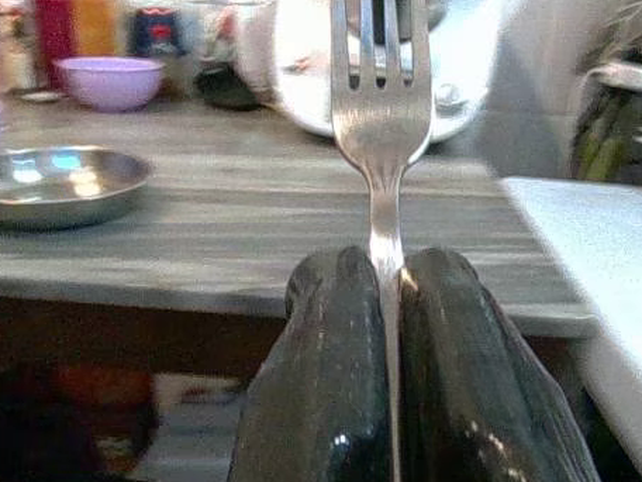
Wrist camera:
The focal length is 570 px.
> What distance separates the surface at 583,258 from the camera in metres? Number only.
0.45
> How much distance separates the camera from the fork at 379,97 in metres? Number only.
0.13
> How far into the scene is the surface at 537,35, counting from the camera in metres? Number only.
0.96
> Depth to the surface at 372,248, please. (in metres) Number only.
0.11
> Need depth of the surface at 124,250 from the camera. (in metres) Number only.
0.42
